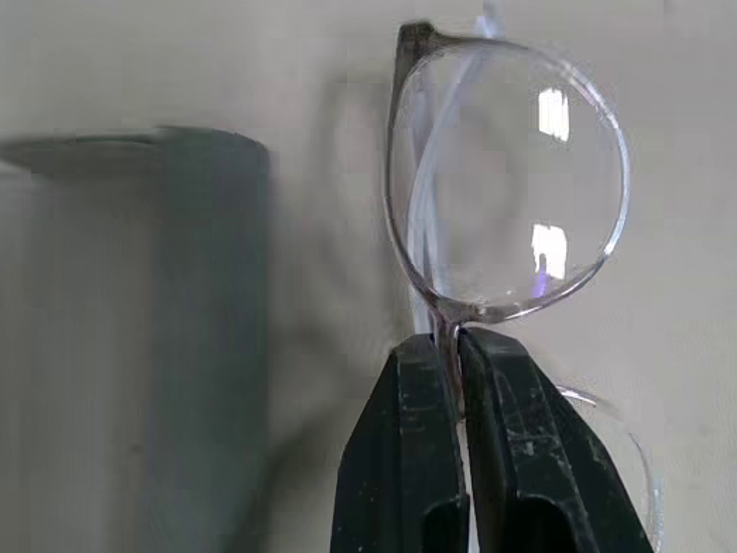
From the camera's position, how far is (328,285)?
122 mm

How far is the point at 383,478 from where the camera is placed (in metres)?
0.065

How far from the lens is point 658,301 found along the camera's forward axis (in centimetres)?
12.4

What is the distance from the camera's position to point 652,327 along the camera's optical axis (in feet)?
0.407

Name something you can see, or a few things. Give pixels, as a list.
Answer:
- glasses [506,181]

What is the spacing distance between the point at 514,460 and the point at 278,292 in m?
0.070

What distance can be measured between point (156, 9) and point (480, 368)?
0.359 ft

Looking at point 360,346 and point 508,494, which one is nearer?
point 508,494

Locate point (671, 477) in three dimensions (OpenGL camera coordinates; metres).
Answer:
(0.070, -0.047, -0.124)

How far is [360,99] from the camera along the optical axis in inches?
4.89

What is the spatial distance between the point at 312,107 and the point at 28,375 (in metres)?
0.086

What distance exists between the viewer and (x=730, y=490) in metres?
0.122

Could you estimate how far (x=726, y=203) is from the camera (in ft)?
0.407

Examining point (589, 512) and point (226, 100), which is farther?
point (226, 100)

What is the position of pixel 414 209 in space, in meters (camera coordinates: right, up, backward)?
(0.009, 0.013, -0.112)

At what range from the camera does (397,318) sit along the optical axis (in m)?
0.122

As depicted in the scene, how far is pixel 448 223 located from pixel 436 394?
46 millimetres

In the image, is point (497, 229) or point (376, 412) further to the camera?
point (497, 229)
